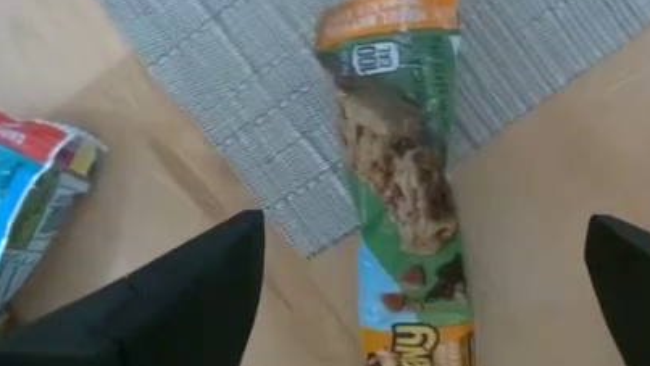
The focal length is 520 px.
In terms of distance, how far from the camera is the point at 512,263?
14.8cm

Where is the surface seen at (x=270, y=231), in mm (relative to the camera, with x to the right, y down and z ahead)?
(-16, 14, 159)

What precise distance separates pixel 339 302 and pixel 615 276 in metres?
0.087

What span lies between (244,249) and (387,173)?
0.139ft

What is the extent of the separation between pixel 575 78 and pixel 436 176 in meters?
0.049

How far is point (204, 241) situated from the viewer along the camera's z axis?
0.090m

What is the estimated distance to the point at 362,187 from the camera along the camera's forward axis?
0.414 feet

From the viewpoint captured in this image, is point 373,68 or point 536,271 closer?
point 373,68

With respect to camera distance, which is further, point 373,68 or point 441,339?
point 441,339

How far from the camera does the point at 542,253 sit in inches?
5.74

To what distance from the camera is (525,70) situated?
133 mm

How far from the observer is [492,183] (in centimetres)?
14.3

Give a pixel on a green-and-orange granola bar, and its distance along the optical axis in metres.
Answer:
(400,184), 0.122 metres

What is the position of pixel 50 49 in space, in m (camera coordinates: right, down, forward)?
(-0.076, -0.038, 0.152)

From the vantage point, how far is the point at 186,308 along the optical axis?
73mm

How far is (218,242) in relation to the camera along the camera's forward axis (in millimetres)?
89

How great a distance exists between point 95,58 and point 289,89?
5.5 centimetres

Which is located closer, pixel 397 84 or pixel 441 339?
pixel 397 84
